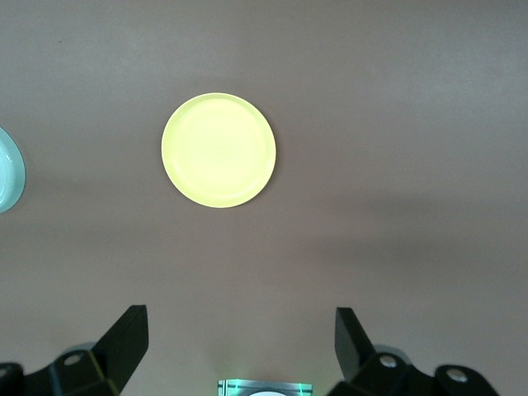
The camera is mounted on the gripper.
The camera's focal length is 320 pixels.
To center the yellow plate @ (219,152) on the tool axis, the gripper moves 0.064 m to the left and 0.095 m up.
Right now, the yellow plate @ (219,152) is 0.398 m from the gripper tips.
